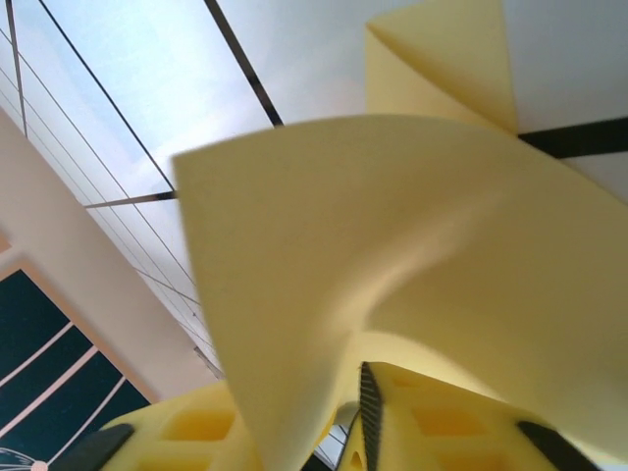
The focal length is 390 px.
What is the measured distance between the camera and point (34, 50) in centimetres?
18.5

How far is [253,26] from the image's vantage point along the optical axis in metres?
0.070

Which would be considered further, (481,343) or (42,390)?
(42,390)

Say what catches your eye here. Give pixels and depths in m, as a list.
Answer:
- paper (412, 265): 0.071 m

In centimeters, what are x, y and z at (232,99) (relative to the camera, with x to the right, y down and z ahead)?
(-1.9, -3.3, 9.0)

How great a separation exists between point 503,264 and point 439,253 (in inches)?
0.41

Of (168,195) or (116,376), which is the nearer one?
(168,195)

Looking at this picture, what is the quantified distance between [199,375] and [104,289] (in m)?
0.236

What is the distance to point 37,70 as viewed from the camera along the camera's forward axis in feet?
0.678

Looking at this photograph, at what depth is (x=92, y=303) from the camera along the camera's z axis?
0.606m

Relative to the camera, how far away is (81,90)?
0.172m

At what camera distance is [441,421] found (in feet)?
0.217

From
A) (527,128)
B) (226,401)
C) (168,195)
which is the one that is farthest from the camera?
(168,195)

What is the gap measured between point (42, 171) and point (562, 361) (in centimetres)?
66.5

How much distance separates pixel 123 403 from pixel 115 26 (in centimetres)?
68.7

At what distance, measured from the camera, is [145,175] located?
0.606 ft

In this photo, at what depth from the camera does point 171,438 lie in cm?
6.3

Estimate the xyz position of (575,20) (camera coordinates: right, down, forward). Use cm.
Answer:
(2.6, -2.2, 3.8)
